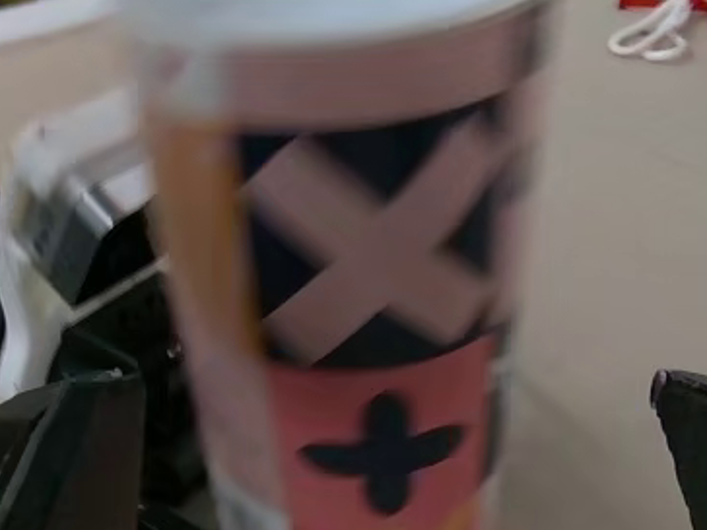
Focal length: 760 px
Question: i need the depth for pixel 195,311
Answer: Approximately 128mm

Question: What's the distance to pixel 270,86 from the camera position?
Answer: Approximately 99mm

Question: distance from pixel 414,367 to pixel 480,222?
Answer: Approximately 26mm

